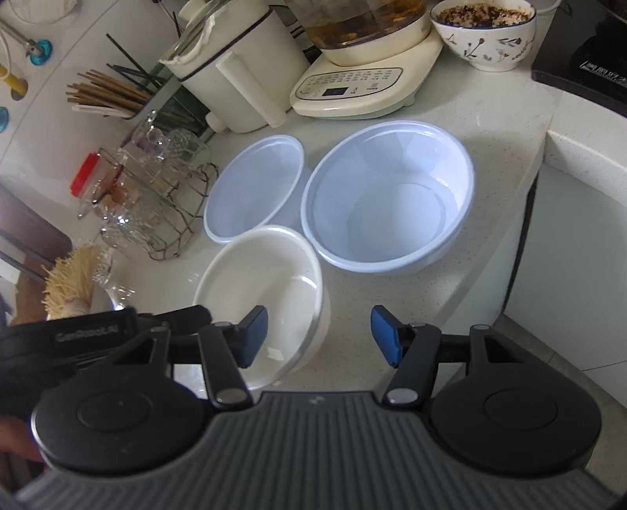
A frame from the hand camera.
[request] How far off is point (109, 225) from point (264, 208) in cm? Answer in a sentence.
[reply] The distance from point (264, 208) to point (109, 225) is 23.6 cm.
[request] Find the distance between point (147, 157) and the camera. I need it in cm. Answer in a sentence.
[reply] The camera is separated from point (147, 157) by 33.2 cm.
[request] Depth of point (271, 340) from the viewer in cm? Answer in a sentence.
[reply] The camera is separated from point (271, 340) by 22.3 cm.
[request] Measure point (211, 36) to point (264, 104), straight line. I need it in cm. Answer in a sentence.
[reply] A string stretched from point (211, 36) to point (264, 104) would measure 11.4 cm.
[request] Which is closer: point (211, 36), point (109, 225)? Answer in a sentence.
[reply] Measured from the camera, the closer of point (211, 36) and point (109, 225) is point (211, 36).
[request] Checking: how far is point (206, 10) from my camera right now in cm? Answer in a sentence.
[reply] Point (206, 10) sits 26.5 cm from the camera.
